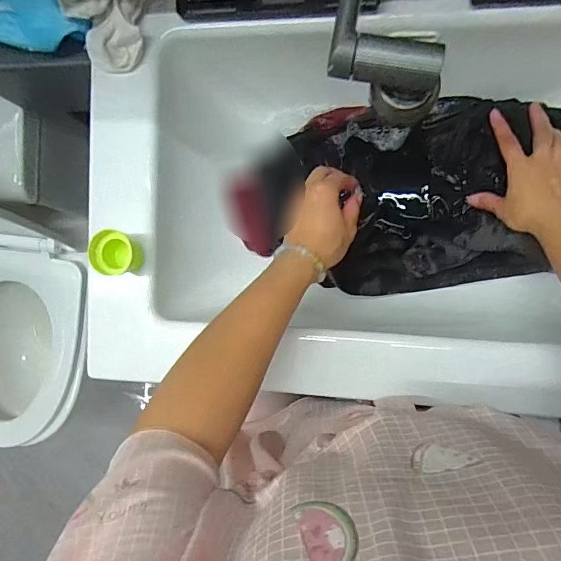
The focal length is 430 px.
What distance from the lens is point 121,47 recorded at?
478 mm

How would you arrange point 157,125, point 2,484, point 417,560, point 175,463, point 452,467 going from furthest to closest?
1. point 2,484
2. point 157,125
3. point 175,463
4. point 452,467
5. point 417,560

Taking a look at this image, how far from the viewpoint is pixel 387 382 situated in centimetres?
45.2

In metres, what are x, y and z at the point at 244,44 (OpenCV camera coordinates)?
(-0.044, -0.283, 0.556)

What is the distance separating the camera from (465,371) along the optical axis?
0.43 metres

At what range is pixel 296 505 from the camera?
0.22 metres

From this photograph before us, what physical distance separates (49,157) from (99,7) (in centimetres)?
39.0

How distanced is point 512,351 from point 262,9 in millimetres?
434

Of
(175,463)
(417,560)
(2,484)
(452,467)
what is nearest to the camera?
(417,560)

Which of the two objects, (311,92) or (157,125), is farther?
(311,92)

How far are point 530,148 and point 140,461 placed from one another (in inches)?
19.67

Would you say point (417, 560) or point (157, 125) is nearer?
point (417, 560)

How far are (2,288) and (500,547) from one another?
114.0cm

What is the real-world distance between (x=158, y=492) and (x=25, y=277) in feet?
2.96

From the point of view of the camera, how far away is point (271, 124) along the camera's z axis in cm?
59.4

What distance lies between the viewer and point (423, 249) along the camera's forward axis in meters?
0.54

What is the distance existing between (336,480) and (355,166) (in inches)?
16.93

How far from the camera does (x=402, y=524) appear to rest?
0.637 feet

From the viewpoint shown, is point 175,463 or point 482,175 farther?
point 482,175

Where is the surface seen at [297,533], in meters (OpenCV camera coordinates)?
(0.008, 0.123, 0.199)

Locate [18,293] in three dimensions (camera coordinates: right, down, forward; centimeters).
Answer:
(-63.4, 3.8, 104.5)

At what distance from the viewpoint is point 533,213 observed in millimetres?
443

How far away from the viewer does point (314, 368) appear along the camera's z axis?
1.524 ft
